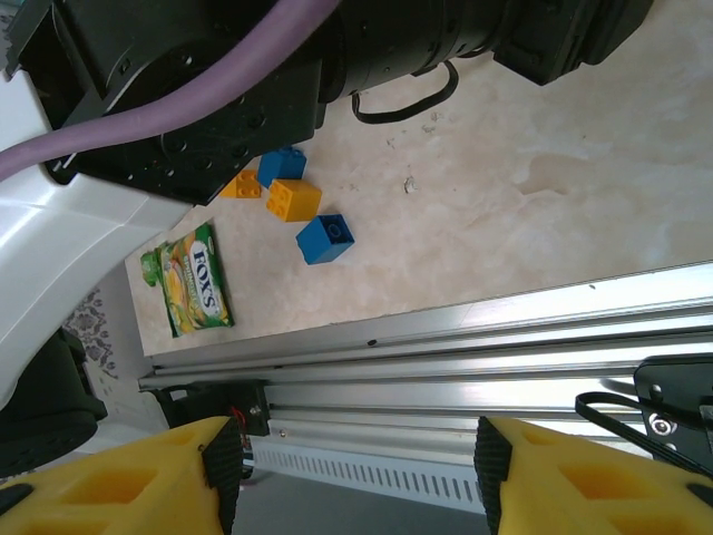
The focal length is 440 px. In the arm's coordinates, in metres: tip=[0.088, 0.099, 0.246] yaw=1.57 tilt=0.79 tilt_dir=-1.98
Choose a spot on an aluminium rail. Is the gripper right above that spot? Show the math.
Aluminium rail: pixel (446, 357)
Spot straight below the gripper: (622, 281)
Offset right in the picture ≈ -0.123 m
Offset up in the picture ≈ -0.079 m
Picture right, in the arm's axes = (cos(yaw), sin(yaw)) = (cos(1.57), sin(1.57)) = (0.001, 1.000)
Picture up, in the arm's axes = (-sin(yaw), cos(yaw)) = (-1.000, 0.001)
Move = offset right · picture right + offset up · picture up = -0.123 · (0.001, 1.000) + (-0.079) · (-1.000, 0.001) = (0.079, -0.123) m
New position = tip + move = (0.088, 0.099) + (0.079, -0.123) = (0.167, -0.024) m
Distance to move = √(0.079² + (-0.123)²) = 0.146 m
Lined up (within 0.02 m)? 0.146 ≥ 0.02, so no
